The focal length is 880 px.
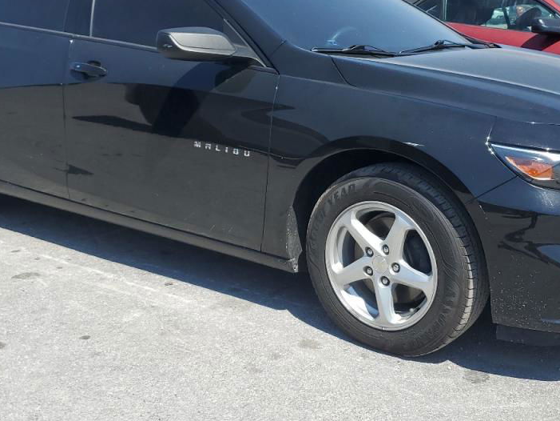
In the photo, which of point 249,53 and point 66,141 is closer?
point 249,53

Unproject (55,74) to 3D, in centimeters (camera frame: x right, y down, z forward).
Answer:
(-115, -69, 451)

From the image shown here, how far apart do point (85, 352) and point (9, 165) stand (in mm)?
1678

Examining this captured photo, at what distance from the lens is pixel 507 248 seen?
10.4 feet

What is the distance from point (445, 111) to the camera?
330cm

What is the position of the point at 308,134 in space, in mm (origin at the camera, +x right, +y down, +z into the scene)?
(117, -311, 3575)

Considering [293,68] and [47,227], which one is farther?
[47,227]

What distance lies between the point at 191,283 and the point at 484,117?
1.79 metres

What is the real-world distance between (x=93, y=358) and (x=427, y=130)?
157cm

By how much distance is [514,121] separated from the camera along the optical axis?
3.19m

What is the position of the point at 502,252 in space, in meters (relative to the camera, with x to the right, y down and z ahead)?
(0.80, 0.15, 3.17)

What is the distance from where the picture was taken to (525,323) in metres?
3.22

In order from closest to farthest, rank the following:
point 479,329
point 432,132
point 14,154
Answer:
point 432,132, point 479,329, point 14,154

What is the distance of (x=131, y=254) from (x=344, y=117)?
5.98ft

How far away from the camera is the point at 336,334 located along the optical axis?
12.3 feet

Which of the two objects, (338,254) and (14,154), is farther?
(14,154)

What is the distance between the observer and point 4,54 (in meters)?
4.82

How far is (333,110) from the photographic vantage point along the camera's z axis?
352 centimetres

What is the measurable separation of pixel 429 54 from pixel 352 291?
122cm

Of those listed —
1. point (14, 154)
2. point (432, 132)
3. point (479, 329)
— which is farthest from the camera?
point (14, 154)

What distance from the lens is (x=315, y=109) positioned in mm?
3573

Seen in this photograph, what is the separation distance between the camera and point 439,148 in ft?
10.6

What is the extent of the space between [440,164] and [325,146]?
1.67 ft
